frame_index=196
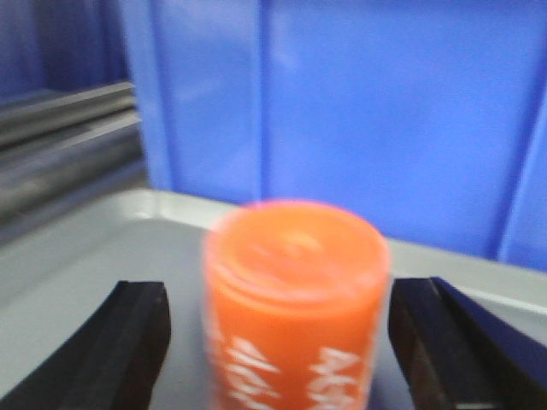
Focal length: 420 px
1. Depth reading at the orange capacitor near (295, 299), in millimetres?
95 millimeters
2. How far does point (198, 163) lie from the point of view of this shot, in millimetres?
272 millimeters
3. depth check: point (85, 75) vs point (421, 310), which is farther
Point (85, 75)
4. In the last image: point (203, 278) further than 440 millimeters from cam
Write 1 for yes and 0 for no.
0
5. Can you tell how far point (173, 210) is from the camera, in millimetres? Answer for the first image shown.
278 millimeters
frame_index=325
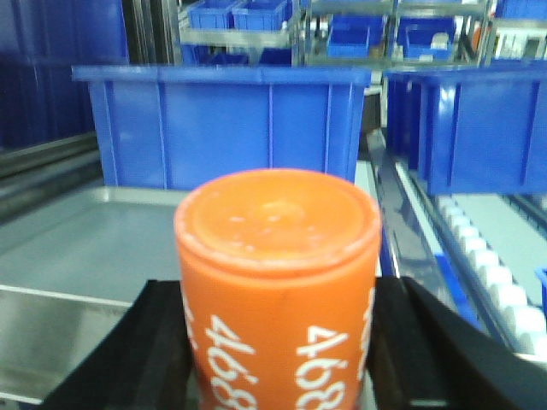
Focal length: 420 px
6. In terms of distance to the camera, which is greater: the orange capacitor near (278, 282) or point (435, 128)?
Point (435, 128)
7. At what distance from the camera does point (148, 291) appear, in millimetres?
101 millimeters
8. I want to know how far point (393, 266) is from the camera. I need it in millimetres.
353 millimeters
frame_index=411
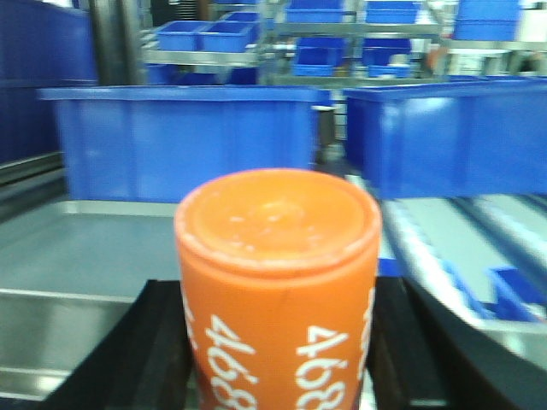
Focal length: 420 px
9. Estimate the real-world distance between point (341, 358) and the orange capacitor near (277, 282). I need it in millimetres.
24 millimeters
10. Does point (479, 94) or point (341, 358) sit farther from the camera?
Point (479, 94)
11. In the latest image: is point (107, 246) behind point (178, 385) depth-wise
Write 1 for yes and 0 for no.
1
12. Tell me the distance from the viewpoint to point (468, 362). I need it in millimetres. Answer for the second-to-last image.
72 millimeters
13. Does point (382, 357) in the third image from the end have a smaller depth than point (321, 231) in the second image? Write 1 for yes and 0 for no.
0
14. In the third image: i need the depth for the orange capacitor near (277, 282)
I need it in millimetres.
73 millimeters
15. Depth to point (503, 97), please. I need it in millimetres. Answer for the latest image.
625 millimeters
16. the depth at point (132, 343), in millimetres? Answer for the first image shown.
82 millimeters
